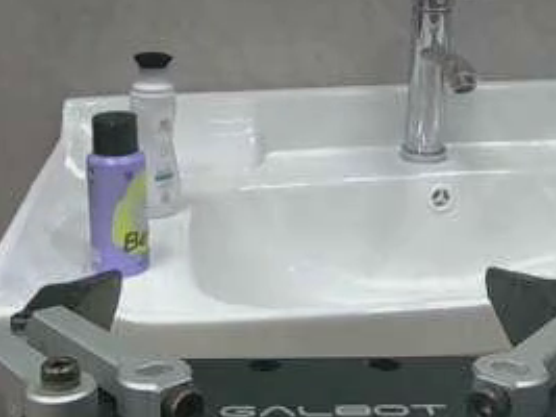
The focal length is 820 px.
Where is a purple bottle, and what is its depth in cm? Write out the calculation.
Position in the image: (119, 190)
Edge pixels: (87, 194), (146, 192)
Span in pixels = √((146 - 87)² + (194 - 192)²) = 59 px
Physical span ≈ 4.3 cm
Depth = focal length · physical span / span in pixels = 820 · 4.3 / 59 = 59.8 cm
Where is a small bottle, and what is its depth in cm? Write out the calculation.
Position in the image: (150, 92)
Edge pixels: (150, 52), (158, 215)
Span in pixels = √((158 - 150)² + (215 - 52)²) = 163 px
Physical span ≈ 14.6 cm
Depth = focal length · physical span / span in pixels = 820 · 14.6 / 163 = 73.4 cm
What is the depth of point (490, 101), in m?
0.96
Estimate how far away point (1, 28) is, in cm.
90.9
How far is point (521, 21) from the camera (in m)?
0.96
